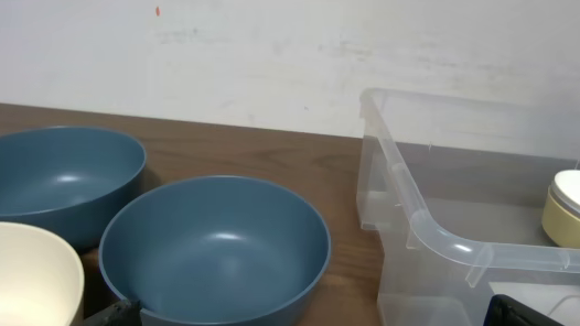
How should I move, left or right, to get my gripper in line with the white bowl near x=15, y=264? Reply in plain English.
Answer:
Horizontally, the white bowl near x=15, y=264 is offset from the gripper to the left.
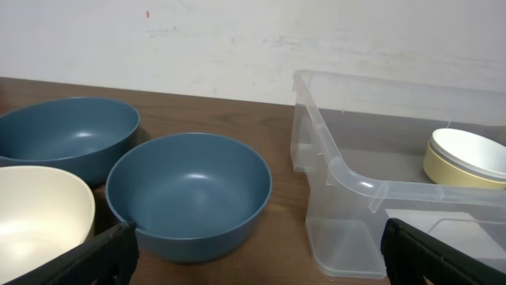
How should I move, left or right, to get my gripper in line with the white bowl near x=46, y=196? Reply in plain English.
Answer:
Horizontally, the white bowl near x=46, y=196 is offset from the gripper to the left.
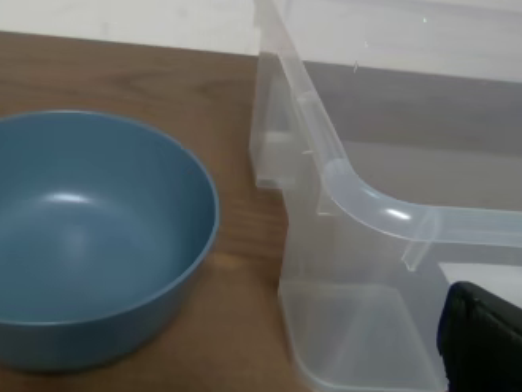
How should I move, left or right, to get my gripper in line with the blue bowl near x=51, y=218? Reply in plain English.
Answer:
Horizontally, the blue bowl near x=51, y=218 is offset from the gripper to the left.
